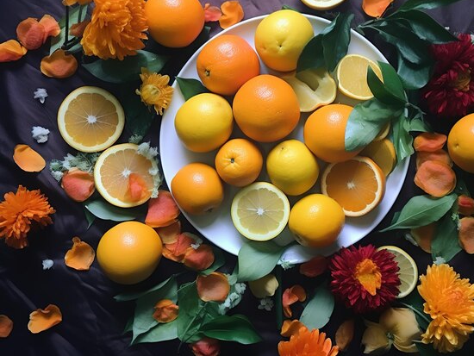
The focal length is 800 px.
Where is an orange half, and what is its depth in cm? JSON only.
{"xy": [354, 184], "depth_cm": 85.6}
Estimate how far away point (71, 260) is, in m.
0.899
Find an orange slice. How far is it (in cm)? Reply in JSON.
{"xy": [90, 119], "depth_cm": 89.3}
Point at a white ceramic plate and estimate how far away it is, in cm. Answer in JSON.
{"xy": [221, 216], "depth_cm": 87.4}
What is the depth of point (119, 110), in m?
0.894
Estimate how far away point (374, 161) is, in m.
0.866
